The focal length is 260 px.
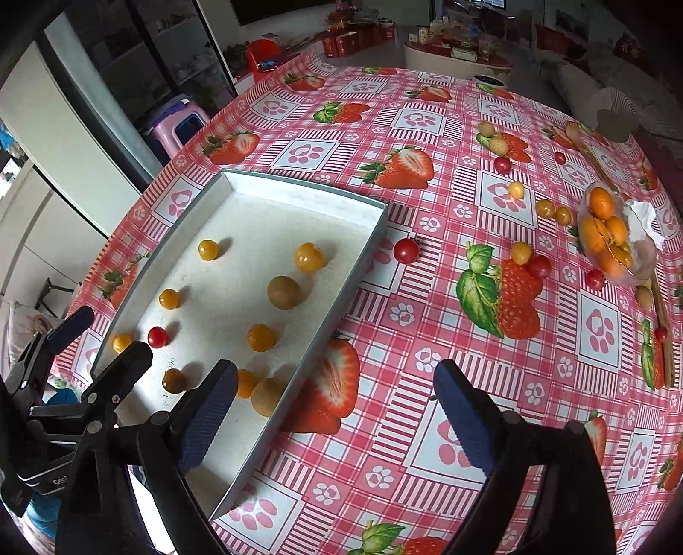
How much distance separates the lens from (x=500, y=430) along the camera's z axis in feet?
0.202

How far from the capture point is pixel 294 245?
23.6 centimetres

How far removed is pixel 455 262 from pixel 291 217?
6.32 inches

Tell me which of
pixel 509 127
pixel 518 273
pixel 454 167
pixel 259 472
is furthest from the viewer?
pixel 509 127

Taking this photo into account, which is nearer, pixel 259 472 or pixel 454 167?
pixel 259 472

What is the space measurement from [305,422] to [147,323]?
199mm

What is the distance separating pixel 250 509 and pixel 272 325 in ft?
0.516

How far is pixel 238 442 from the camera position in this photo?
169mm

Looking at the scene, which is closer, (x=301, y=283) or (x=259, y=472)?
(x=259, y=472)

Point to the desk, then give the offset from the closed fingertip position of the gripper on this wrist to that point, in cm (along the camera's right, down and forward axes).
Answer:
(427, 342), offset (6.8, 0.1, 5.5)

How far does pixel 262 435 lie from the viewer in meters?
0.142

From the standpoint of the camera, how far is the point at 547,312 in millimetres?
171

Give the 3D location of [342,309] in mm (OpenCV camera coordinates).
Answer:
(5, 13, 190)

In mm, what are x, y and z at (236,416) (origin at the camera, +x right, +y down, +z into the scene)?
(-77, 97, 178)

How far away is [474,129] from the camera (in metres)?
0.285

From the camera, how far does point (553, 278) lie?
0.181 meters

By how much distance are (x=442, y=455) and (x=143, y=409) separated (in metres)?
0.269

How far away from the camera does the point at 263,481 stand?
0.157 metres
